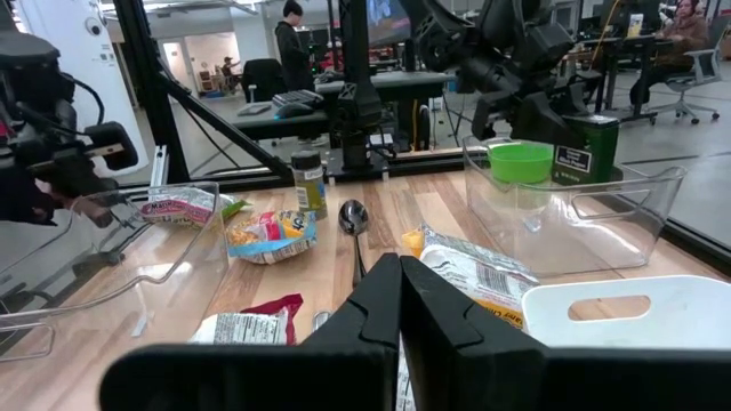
[request] distance from pixel (179, 37) to pixel (26, 295), in cm?
[reply] 456.0
[request] Pixel (26, 295) — depth, in cm?
[reply] 41.1
[request] Given 300cm, is pixel (709, 54) nearer the camera than that? Return a boolean.
[reply] False
[request] What depth would a depth sensor at the camera report for pixel (63, 27), in cm?
[reply] 337.6
[request] Where along the depth axis is pixel (179, 37), counting from the camera, in cm?
[reply] 413.5
[request] Pixel (650, 247) further away than pixel (642, 329)? Return a boolean.
[reply] True
[request] how far is it pixel (650, 247) to pixel (642, 329)
In cm, please.
[reply] 18.4
[request] What's the distance from my viewpoint to pixel (480, 218), in cm?
[reply] 54.3
